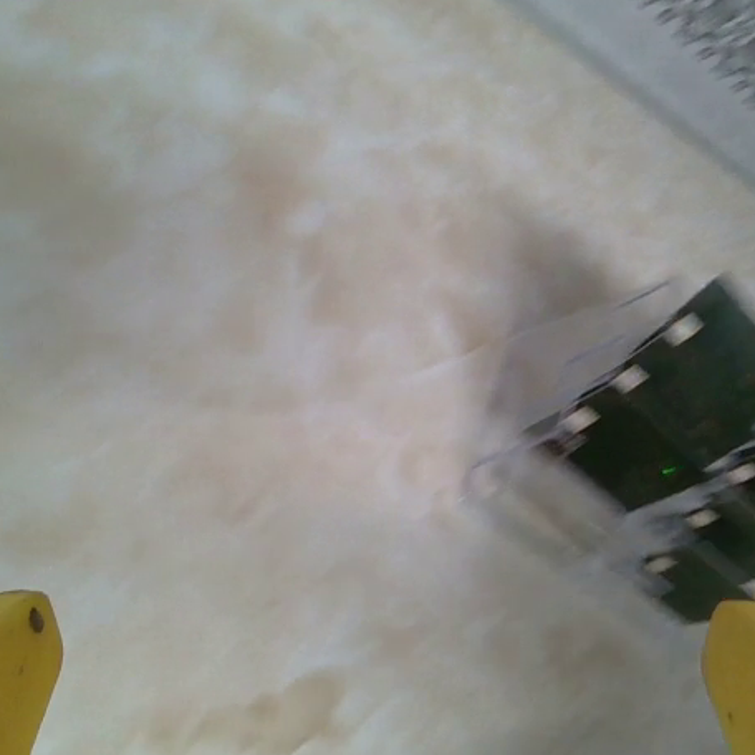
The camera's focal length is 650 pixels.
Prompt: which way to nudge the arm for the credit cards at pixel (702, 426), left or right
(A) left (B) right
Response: B

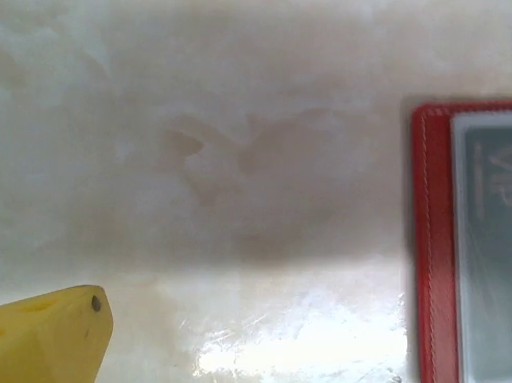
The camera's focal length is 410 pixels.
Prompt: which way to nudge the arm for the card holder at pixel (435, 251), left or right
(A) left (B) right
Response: B

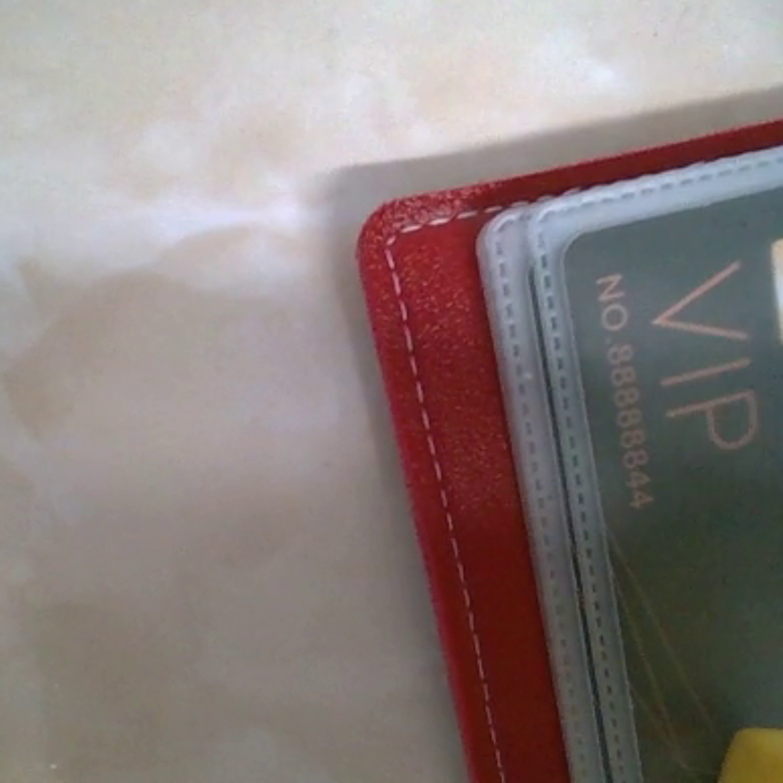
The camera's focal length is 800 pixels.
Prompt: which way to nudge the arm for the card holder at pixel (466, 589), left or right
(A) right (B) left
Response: A

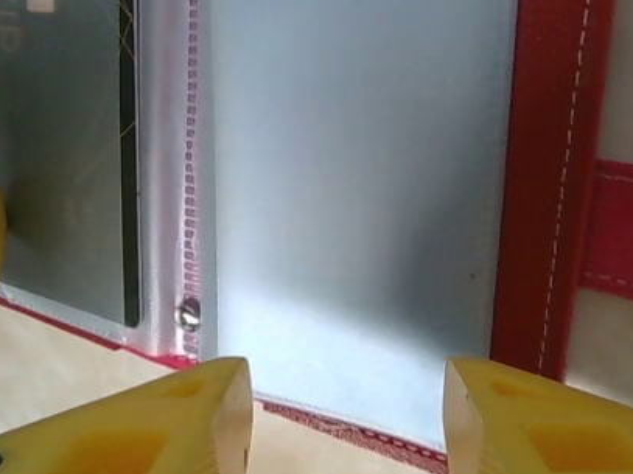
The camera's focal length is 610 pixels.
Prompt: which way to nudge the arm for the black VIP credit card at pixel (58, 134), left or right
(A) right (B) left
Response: B

